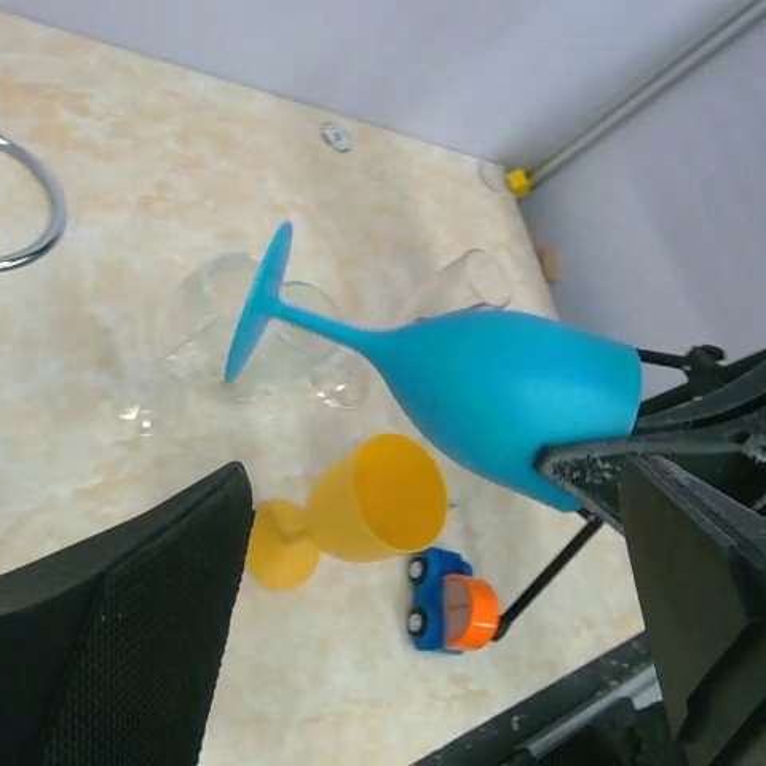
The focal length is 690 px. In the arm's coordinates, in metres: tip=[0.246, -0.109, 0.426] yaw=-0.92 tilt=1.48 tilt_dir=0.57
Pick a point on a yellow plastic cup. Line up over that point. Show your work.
Yellow plastic cup: pixel (380, 493)
Spot straight below the gripper: (14, 699)
Gap right in the picture: about 0.154 m
Gap up in the picture: about 0.126 m
Picture right, in the arm's axes = (cos(yaw), sin(yaw)) = (cos(-0.92), sin(-0.92)) = (0.606, -0.796)
Picture up, in the arm's axes = (-sin(yaw), cos(yaw)) = (0.796, 0.606)
Move = gap right * picture right + gap up * picture up = 0.154 * (0.606, -0.796) + 0.126 * (0.796, 0.606) = (0.194, -0.046) m
New position = tip + move = (0.246, -0.109) + (0.194, -0.046) = (0.440, -0.155) m
Length of the move = sqrt(0.194^2 + (-0.046)^2) = 0.199 m
Lined up before the move (within 0.02 m)? 0.199 >= 0.02, so no
